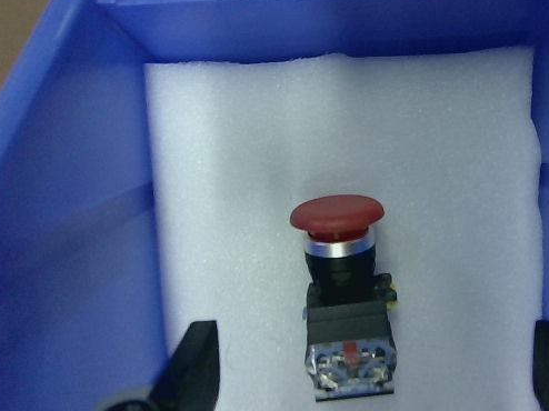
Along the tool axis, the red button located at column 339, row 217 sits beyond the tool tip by 40 mm.
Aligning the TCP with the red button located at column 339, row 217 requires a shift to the left.
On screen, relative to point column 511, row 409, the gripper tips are higher.
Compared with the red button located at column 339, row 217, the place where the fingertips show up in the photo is lower.
